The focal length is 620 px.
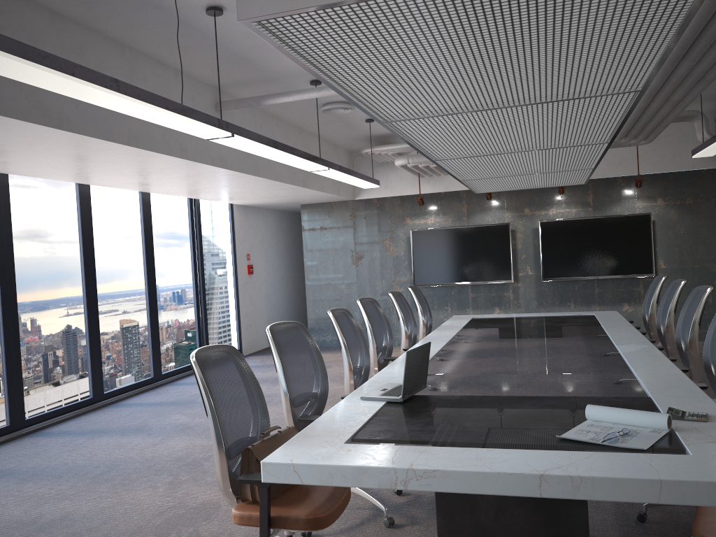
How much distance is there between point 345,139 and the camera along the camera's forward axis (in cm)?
944

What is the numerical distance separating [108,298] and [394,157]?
15.9 ft

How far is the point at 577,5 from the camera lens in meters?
1.97

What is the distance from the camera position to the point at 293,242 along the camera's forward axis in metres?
12.8

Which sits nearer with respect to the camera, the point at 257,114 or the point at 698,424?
the point at 698,424

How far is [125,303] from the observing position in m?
7.77

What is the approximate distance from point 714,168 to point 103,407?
350 inches

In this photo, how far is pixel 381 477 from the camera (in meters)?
2.37

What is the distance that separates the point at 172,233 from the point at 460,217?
14.9ft

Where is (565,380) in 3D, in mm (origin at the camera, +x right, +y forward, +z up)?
(1236, 3697, -669)

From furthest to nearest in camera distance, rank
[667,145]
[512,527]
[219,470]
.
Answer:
[667,145] → [219,470] → [512,527]

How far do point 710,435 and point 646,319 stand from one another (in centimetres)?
463

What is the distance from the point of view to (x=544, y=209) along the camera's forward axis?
9768mm

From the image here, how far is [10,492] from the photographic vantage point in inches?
177

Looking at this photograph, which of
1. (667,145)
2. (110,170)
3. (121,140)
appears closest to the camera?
(121,140)

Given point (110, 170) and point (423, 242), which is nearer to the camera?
point (110, 170)

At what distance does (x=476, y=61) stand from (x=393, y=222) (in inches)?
314

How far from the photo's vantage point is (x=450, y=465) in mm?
2344

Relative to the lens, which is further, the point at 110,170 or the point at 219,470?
the point at 110,170

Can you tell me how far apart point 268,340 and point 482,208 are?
6.90m

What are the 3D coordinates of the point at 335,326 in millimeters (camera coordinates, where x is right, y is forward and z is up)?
(-169, 4610, -434)

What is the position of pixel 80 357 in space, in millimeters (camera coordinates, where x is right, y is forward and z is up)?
(-3121, 6980, -1003)

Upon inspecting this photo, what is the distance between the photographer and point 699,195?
9.13 m
